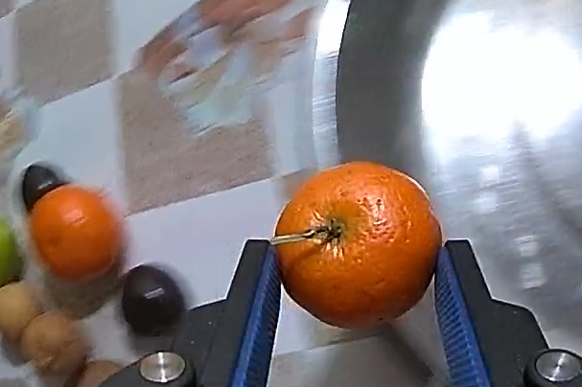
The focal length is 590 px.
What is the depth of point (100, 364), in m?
0.201
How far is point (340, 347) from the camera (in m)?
0.182
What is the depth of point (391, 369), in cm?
17.5
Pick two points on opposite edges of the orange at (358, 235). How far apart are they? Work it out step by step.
Actual span ≈ 3.7 cm
Edges: (333, 326), (379, 165)
Span in the image = √((379 - 333)² + (326 - 165)²) = 167 px
